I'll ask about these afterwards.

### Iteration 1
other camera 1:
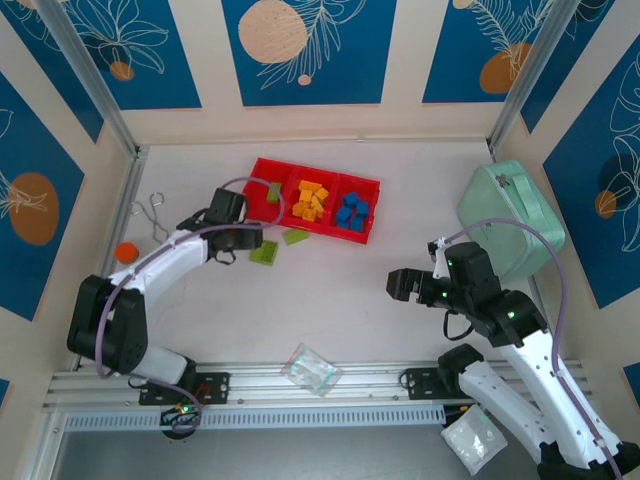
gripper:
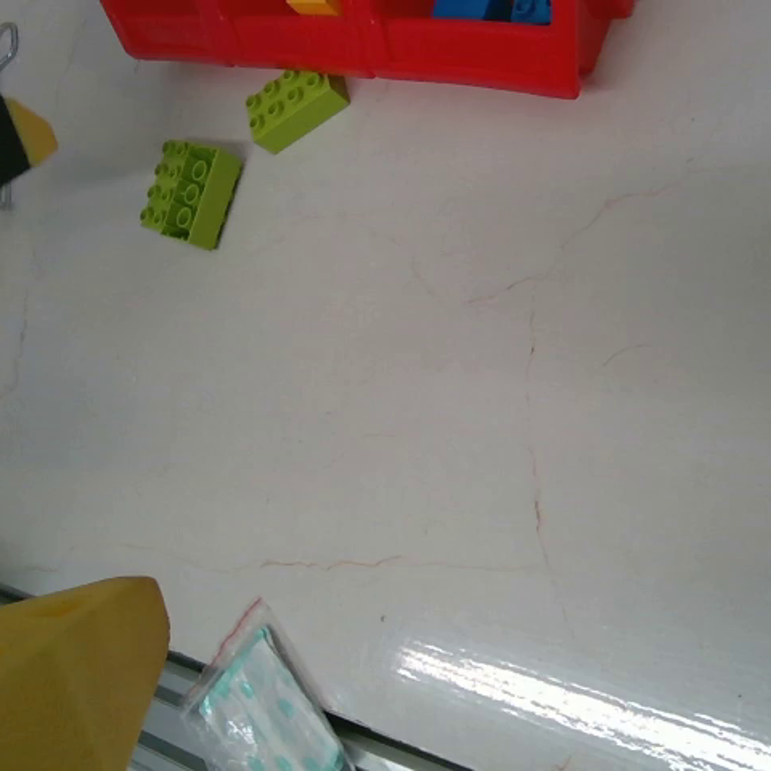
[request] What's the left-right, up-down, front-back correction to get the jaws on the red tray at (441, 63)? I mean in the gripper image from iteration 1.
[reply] Move the gripper 0.7 in to the left, 3.0 in up and 10.6 in forward.

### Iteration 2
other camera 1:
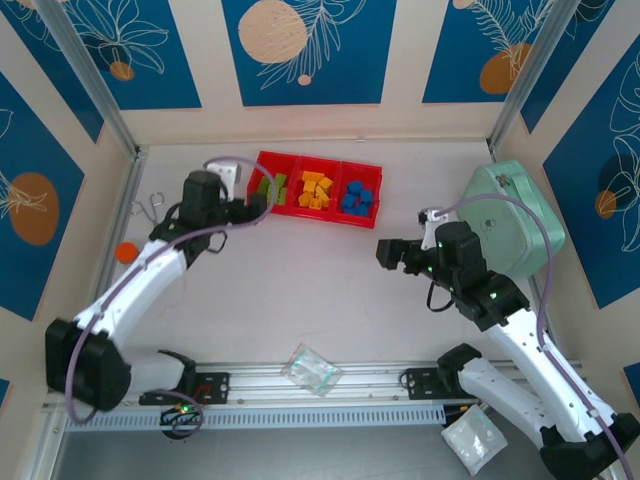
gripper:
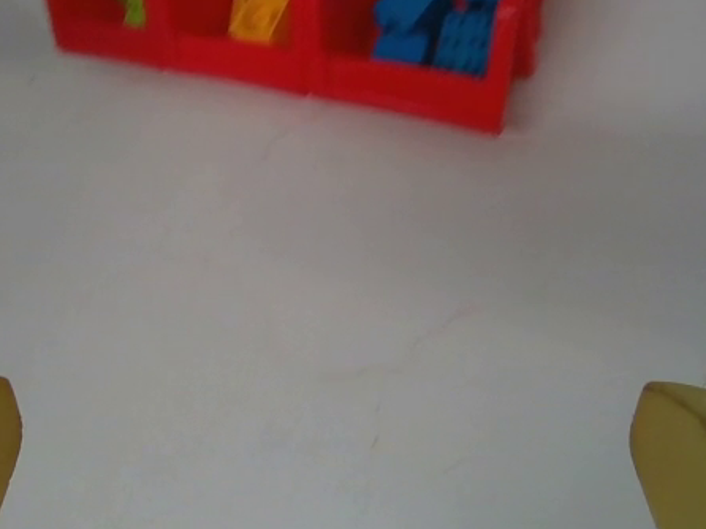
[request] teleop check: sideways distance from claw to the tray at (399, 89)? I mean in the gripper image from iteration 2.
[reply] It comes to 1.7 in to the right.
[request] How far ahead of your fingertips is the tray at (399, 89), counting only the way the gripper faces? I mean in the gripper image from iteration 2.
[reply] Roughly 10.6 in.
